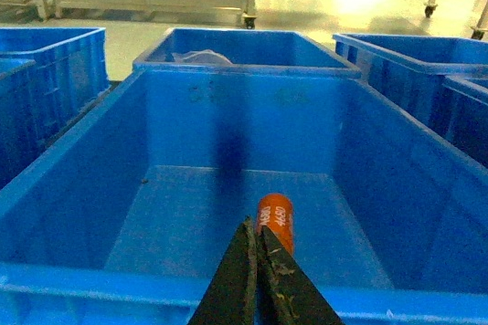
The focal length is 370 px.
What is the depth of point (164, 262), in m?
0.398
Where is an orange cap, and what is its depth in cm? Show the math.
Position in the image: (276, 216)
Edge pixels: (258, 224), (292, 224)
Size in pixels = 292 - 258 = 34 px
Physical size ~ 3.7 cm
Depth = focal length * physical size / size in pixels = 370 * 3.7 / 34 = 40.3 cm
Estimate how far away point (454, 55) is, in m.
0.952
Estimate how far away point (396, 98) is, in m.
0.650
